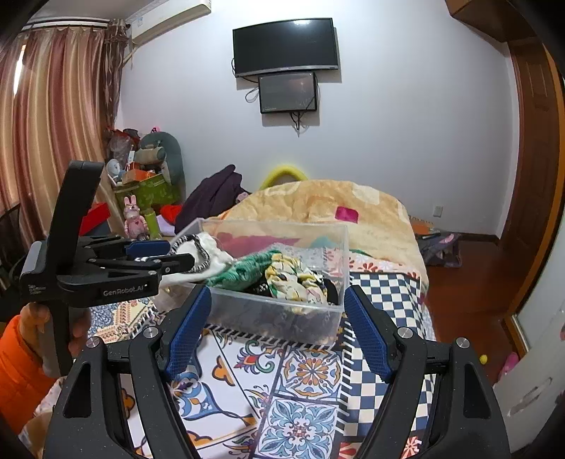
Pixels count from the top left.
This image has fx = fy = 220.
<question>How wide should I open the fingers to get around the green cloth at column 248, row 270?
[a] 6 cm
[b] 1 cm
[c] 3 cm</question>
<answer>c</answer>
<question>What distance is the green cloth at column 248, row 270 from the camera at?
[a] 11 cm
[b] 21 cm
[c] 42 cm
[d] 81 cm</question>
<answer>b</answer>
